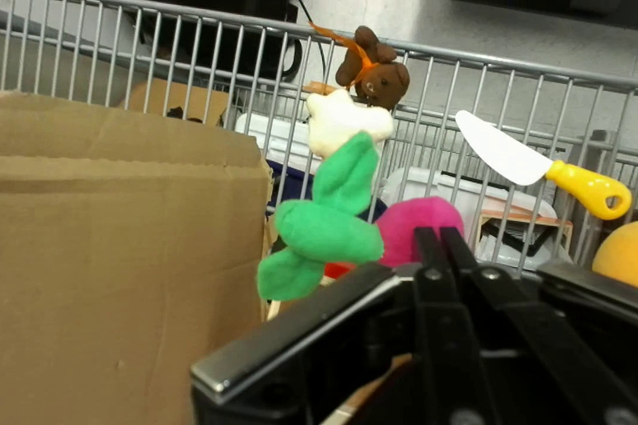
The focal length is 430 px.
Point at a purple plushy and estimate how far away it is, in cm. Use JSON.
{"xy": [432, 213], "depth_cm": 18.1}
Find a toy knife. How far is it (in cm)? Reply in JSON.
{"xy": [511, 158], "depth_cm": 31.6}
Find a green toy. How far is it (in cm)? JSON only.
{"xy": [327, 236], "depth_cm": 16.0}
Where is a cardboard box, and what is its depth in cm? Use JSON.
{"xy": [127, 204], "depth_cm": 24.0}
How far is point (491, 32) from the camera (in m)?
0.992
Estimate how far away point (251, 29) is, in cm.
36.7
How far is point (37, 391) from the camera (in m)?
0.215
